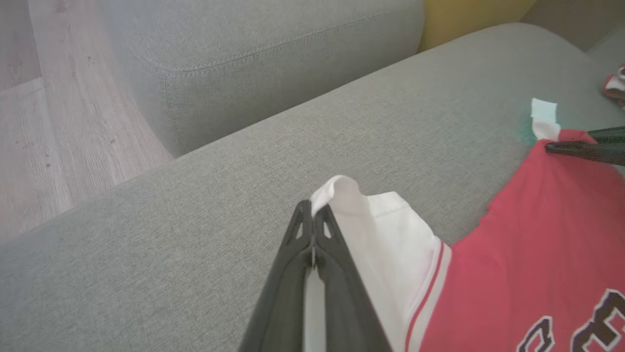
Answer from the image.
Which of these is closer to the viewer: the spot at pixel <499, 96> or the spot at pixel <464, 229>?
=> spot at pixel <464, 229>
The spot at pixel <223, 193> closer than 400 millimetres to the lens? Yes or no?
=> yes
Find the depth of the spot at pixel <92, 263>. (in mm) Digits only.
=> 174
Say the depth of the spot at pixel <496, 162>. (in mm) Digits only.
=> 239
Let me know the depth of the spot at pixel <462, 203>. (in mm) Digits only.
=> 214
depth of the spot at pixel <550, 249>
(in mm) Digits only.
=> 197
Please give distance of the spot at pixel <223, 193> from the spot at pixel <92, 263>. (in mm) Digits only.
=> 110
